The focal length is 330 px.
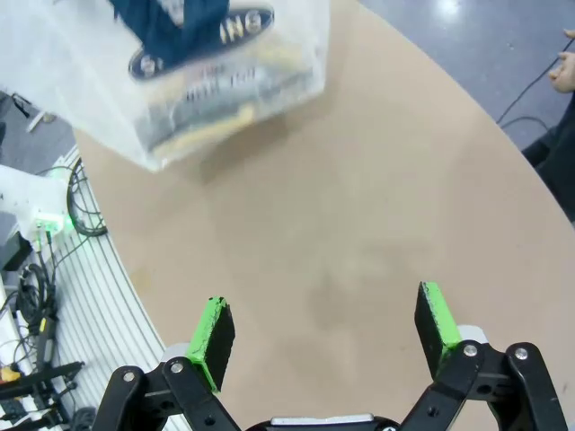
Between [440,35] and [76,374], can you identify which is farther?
[440,35]

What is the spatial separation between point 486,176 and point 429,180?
89 mm

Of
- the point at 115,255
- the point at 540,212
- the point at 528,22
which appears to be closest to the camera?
the point at 540,212

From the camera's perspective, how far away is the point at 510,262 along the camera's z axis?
0.38 metres

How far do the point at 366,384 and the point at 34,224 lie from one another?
0.68m

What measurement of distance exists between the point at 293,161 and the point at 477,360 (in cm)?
41.0

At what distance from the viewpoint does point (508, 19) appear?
4.453 feet

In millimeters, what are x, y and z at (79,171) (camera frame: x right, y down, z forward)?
(-442, -102, 574)

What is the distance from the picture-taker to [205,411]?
71 mm

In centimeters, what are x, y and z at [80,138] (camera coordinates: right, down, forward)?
(-43.9, -17.1, 56.4)

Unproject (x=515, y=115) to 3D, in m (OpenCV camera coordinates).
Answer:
(1.044, -0.496, 1.225)

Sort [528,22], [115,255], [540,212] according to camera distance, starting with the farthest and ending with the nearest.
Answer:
1. [528,22]
2. [115,255]
3. [540,212]

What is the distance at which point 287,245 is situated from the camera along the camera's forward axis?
436mm

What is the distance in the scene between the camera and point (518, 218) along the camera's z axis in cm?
38.6

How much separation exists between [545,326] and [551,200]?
0.18m

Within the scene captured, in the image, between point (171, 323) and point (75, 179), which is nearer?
point (171, 323)

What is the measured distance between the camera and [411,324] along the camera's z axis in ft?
1.25

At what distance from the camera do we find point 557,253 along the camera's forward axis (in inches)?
14.22

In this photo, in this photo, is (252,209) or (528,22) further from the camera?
(528,22)

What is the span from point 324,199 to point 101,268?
1.343 feet

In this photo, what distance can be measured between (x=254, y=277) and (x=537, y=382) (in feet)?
1.28

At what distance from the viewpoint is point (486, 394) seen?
0.255 ft

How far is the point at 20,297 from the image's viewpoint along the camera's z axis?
53.7 centimetres
